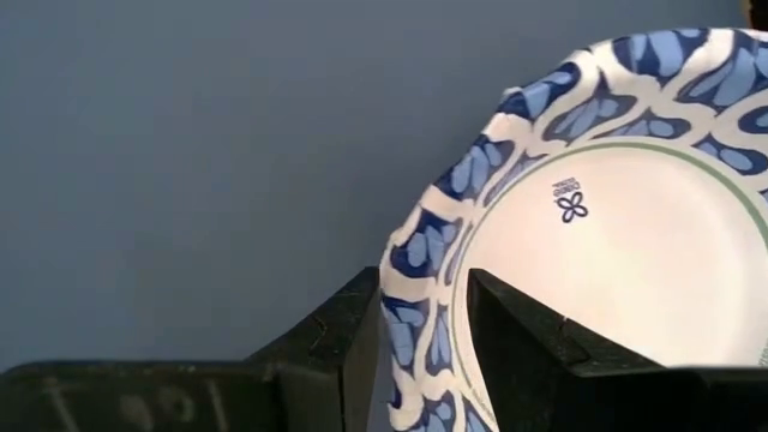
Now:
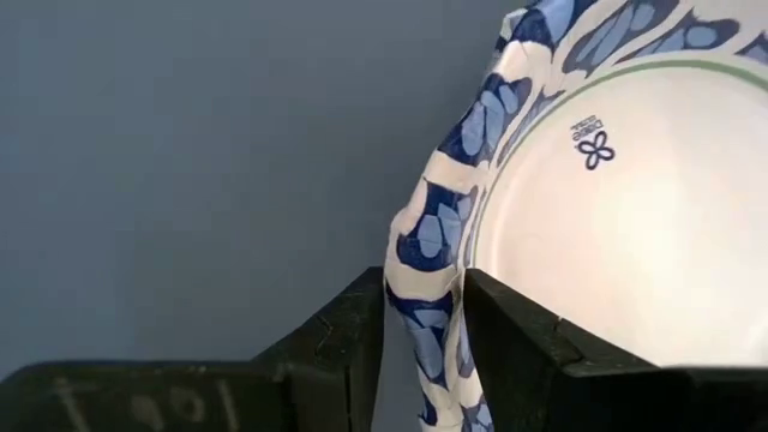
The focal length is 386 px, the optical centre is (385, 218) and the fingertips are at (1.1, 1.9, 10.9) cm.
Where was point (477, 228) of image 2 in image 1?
[461, 254]
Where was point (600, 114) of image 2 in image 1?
[578, 177]
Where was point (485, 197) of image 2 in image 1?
[471, 230]
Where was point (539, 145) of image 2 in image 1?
[523, 195]
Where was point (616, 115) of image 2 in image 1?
[592, 181]
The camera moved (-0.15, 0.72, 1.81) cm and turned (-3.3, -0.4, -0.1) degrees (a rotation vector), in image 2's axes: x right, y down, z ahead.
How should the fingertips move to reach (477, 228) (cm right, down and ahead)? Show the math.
Match in image 1: (461, 254)
Lens distortion: small
Corrected for the turn = (461, 254) rotated by (3.3, 0.4, 0.1) degrees = (463, 232)
Disparity in x = 463 − 477 = -14 px
Pixels from centre = 463 − 385 = 78 px
Depth = (focal length × move right − pixels from centre × move ahead) ÷ disparity = (386 × (-0.15) − 78 × 1.81) ÷ (-14) = (-57.9 − 141.18) ÷ (-14) = -199.08 ÷ (-14) = 14.2 cm
Right of the camera = (x − centre x) × depth ÷ focal length = (477 − 385) × 14.2 ÷ 386 = 3.4 cm
Down from the camera = (y − centre y) × depth ÷ focal length = (228 − 218) × 14.2 ÷ 386 = 0.4 cm
From the fingertips = (right, down, depth) − fingertips = (3.4, 0.4, 14.2) − (1.1, 1.9, 10.9) = (2.3, -1.5, 3.3) cm
Between the fingers? no
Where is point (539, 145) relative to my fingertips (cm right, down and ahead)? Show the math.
Match in image 1: (523, 195)
Lens distortion: small
Corrected for the turn = (523, 195) rotated by (3.3, 0.4, 0.1) degrees = (527, 173)
Disparity in y = 173 − 145 = 28 px
Pixels from centre = 173 − 218 = -45 px
Depth = (focal length × move down − pixels from centre × move ahead) ÷ disparity = (386 × 0.72 − (-45) × 1.81) ÷ 28 = (277.92 − (-81.45)) ÷ 28 = 359.37 ÷ 28 = 12.8 cm
Right of the camera = (x − centre x) × depth ÷ focal length = (539 − 385) × 12.8 ÷ 386 = 5.1 cm
Down from the camera = (y − centre y) × depth ÷ focal length = (145 − 218) × 12.8 ÷ 386 = -2.4 cm
From the fingertips = (right, down, depth) − fingertips = (5.1, -2.4, 12.8) − (1.1, 1.9, 10.9) = (4.0, -4.3, 1.9) cm
Between the fingers? no
